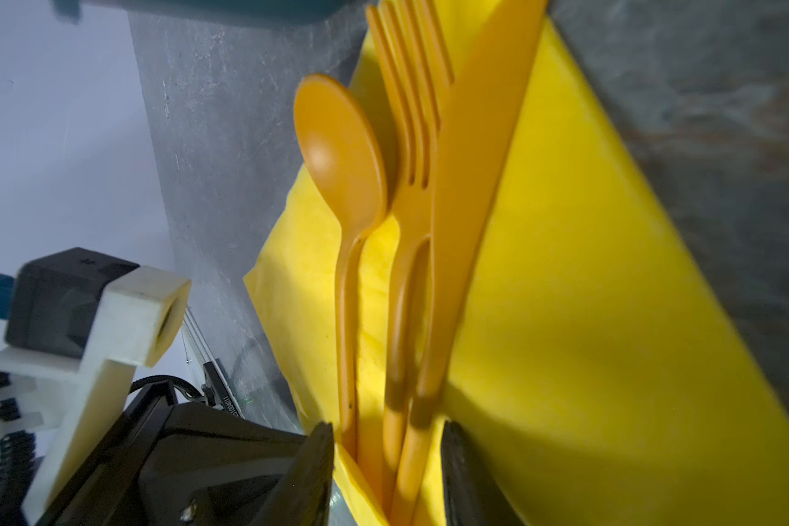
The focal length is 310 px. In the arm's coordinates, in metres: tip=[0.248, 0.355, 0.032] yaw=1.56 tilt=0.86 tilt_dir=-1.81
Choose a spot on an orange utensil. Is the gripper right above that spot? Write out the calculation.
Orange utensil: at (340, 149)
Going straight down, the gripper lands at: (404, 422)
Gap right in the image: about -0.019 m
Gap up in the image: about 0.079 m
Image right, in the arm's axes = (cos(yaw), sin(yaw)) = (cos(1.56), sin(1.56)) = (0.011, 1.000)
Image up, in the arm's axes = (-sin(yaw), cos(yaw)) = (-1.000, 0.011)
Move = gap right * image right + gap up * image up = -0.019 * (0.011, 1.000) + 0.079 * (-1.000, 0.011) = (-0.079, -0.018) m
New position = tip + move = (0.248, 0.355) + (-0.079, -0.018) = (0.169, 0.337) m
Length of the move = sqrt((-0.079)^2 + (-0.018)^2) = 0.081 m
Lined up (within 0.02 m)? 0.081 >= 0.02, so no
